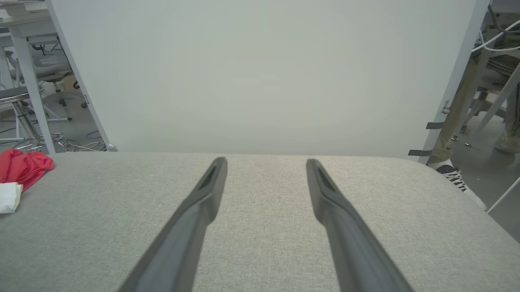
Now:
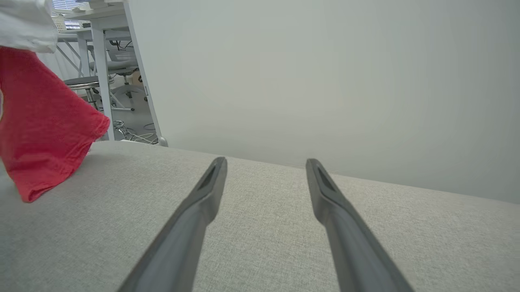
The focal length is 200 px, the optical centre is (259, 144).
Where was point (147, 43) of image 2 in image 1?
[81, 51]
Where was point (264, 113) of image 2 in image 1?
[208, 109]
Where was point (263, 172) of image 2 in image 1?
[209, 159]
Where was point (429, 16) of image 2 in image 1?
[322, 22]
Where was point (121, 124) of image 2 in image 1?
[60, 136]
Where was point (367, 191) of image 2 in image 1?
[288, 161]
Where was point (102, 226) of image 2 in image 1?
[71, 221]
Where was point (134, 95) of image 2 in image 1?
[69, 102]
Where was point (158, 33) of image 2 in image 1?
[91, 41]
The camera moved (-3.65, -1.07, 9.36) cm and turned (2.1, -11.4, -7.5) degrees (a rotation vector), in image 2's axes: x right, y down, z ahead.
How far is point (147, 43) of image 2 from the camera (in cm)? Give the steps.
Same point in image 1: (81, 51)
Lens distortion: too large to triangulate
Depth by eye ≈ 67.4 cm
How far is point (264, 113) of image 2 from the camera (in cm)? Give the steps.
Same point in image 1: (208, 109)
Lens distortion: small
Corrected for the turn = (208, 109) rotated by (-2.1, 11.4, 7.5) degrees = (253, 114)
Disparity in x = 253 - 264 = -11 px
Pixels from centre = 253 - 259 = -6 px
Depth = (focal length * move right - pixels from centre * move ahead) / disparity = (200 * (-3.65) - (-6) * 9.36) / (-11) = (-730 - (-56.16)) / (-11) = -673.84 / (-11) = 61.3 cm
